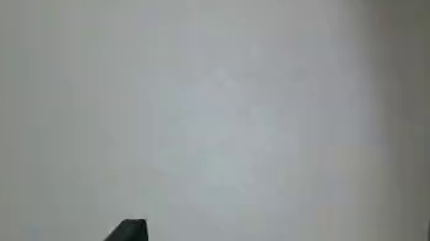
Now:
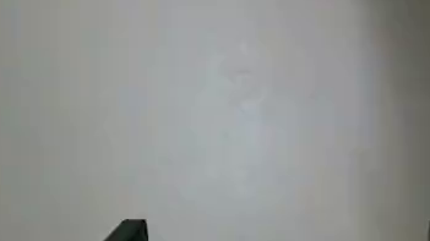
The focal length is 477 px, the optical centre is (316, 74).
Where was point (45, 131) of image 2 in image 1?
[53, 131]
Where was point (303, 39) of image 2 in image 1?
[312, 45]
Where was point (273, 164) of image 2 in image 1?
[280, 168]
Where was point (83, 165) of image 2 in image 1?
[90, 166]
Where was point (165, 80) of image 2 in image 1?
[175, 82]
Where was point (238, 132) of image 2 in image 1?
[245, 136]
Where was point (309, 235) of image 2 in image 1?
[313, 239]
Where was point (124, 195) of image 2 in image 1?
[129, 196]
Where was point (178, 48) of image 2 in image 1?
[189, 51]
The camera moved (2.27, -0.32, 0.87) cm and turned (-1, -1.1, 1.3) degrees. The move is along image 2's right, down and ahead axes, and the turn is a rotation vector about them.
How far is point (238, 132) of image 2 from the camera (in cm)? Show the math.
In image 1: (245, 136)
Lens distortion: small
Without the rotation = (245, 136) rotated by (1, 1.1, -1.3) degrees = (256, 129)
Disparity in x = 256 − 238 = 18 px
Pixels from centre = 256 − 316 = -60 px
Depth = (focal length × move right − pixels from centre × move ahead) ÷ disparity = (477 × 2.27 − (-60) × 0.87) ÷ 18 = (1082.79 − (-52.2)) ÷ 18 = 1134.99 ÷ 18 = 63.1 cm
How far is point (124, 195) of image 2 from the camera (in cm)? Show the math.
In image 1: (129, 196)
Lens distortion: small
Without the rotation = (129, 196) rotated by (1, 1.1, -1.3) degrees = (143, 190)
Disparity in x = 143 − 124 = 19 px
Pixels from centre = 143 − 316 = -173 px
Depth = (focal length × move right − pixels from centre × move ahead) ÷ disparity = (477 × 2.27 − (-173) × 0.87) ÷ 19 = (1082.79 − (-150.51)) ÷ 19 = 1233.3 ÷ 19 = 64.9 cm
